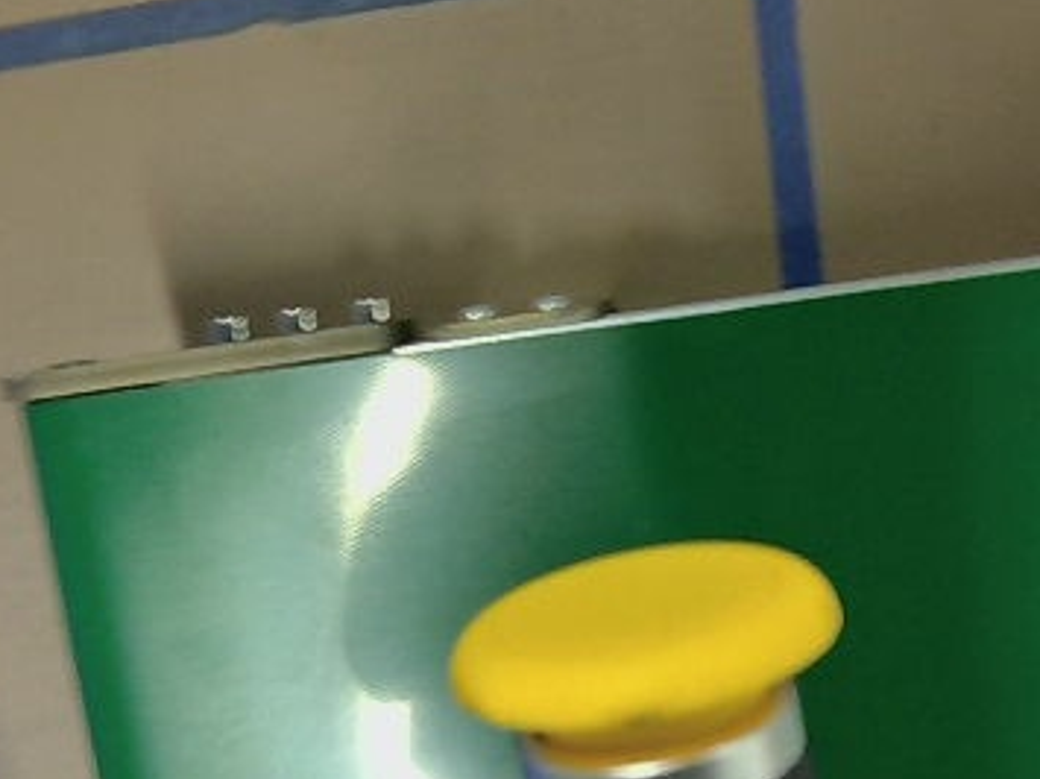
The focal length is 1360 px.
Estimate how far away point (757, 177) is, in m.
0.325
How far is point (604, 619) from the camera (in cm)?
14.8
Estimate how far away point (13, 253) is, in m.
0.336
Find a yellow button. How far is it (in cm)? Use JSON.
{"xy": [657, 651], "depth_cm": 13.7}
